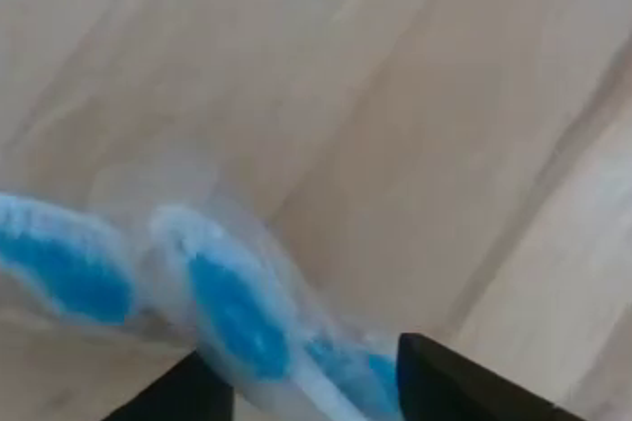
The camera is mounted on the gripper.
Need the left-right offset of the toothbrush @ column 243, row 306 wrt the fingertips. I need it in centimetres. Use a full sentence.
Compared with the fingertips, the toothbrush @ column 243, row 306 sits off to the side by 1.3 centimetres left.
